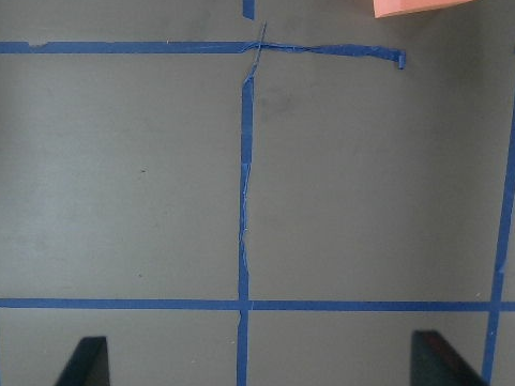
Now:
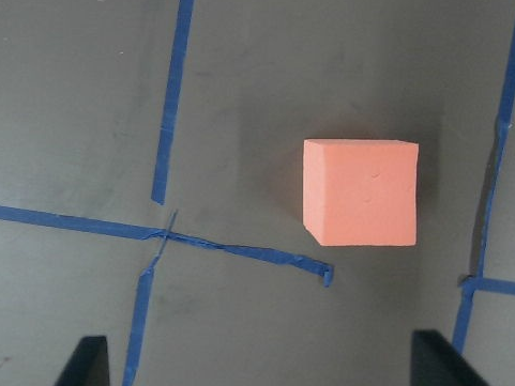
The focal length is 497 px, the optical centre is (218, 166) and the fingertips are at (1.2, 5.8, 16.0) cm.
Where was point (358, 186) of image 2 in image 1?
out of view
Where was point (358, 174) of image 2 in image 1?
out of view
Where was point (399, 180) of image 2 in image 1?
out of view
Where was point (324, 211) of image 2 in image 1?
out of view
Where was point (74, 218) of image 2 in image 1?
[181, 43]
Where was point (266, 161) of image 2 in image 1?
out of view
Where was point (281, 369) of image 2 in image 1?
[370, 147]
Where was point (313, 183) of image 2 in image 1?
out of view
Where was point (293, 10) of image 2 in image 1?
out of view
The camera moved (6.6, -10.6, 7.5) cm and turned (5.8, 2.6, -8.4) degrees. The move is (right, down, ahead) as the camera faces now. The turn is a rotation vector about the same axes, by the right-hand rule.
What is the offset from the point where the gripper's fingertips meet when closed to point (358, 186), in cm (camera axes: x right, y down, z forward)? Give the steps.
In image 1: out of view, so can't triangulate
Estimated depth ~ 29.8 cm
Right of the camera = (x - centre x) * depth / focal length = (358 - 218) * 29.8 / 497 = 8.4 cm
Down from the camera = (y - centre y) * depth / focal length = (186 - 166) * 29.8 / 497 = 1.2 cm
Offset = (right, down, depth) - fingertips = (8.4, 1.2, 29.8) - (1.2, 5.8, 16.0) = (7.2, -4.6, 13.8) cm
Is that point where the fingertips would close? no
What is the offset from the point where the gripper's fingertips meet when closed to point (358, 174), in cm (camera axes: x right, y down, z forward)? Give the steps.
In image 1: out of view, so can't triangulate
Estimated depth ~ 29.8 cm
Right of the camera = (x - centre x) * depth / focal length = (358 - 218) * 29.8 / 497 = 8.4 cm
Down from the camera = (y - centre y) * depth / focal length = (174 - 166) * 29.8 / 497 = 0.5 cm
Offset = (right, down, depth) - fingertips = (8.4, 0.5, 29.8) - (1.2, 5.8, 16.0) = (7.2, -5.3, 13.8) cm
Is that point where the fingertips would close? no
